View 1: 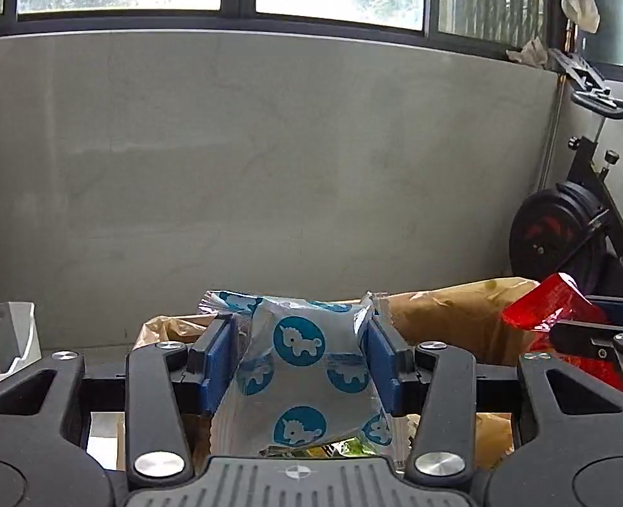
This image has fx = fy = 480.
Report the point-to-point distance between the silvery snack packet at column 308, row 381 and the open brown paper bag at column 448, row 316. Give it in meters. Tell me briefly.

About 0.24 metres apart.

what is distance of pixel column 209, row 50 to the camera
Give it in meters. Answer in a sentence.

I'd say 1.25 metres.

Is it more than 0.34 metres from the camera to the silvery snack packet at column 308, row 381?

No

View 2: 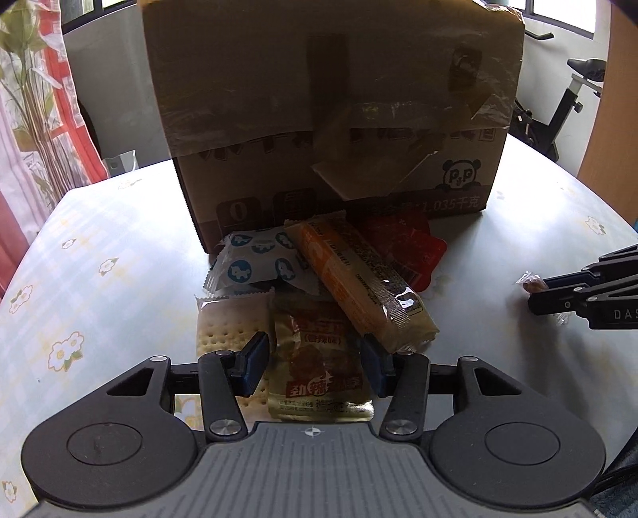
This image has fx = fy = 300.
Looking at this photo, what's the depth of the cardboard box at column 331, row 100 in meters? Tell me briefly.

0.18 metres.

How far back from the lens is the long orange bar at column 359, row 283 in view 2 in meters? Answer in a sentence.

It's 0.17 metres away.

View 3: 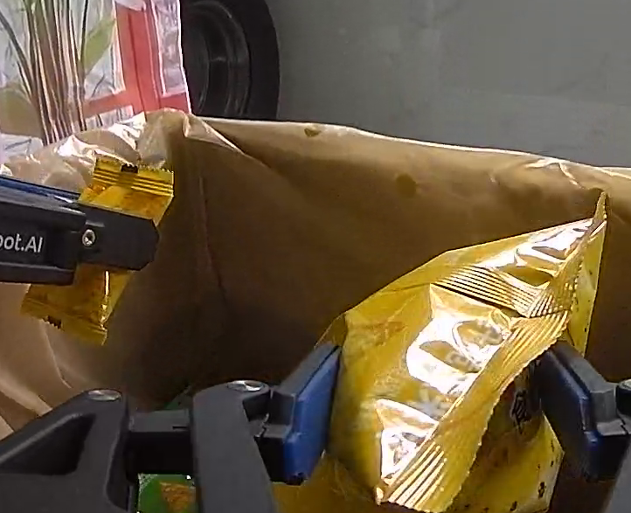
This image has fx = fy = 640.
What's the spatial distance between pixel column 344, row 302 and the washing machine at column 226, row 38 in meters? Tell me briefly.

Roughly 1.10 metres.

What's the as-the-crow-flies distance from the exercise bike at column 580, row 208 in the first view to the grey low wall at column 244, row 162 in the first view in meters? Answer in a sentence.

My estimate is 1.16 metres.

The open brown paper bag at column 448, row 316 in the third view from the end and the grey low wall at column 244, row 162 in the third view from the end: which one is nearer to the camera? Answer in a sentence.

It's the open brown paper bag.

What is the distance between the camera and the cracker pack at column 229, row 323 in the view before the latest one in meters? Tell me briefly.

Estimated at 0.18 metres.

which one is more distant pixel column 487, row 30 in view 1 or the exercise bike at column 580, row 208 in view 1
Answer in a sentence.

Pixel column 487, row 30 in view 1, it's more distant.

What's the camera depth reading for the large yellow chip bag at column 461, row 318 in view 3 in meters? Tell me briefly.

Roughly 0.12 metres.

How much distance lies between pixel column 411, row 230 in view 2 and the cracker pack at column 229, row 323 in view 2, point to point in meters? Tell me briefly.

Close to 0.15 metres.

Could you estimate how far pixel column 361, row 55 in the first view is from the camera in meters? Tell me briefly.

1.42 metres, roughly.

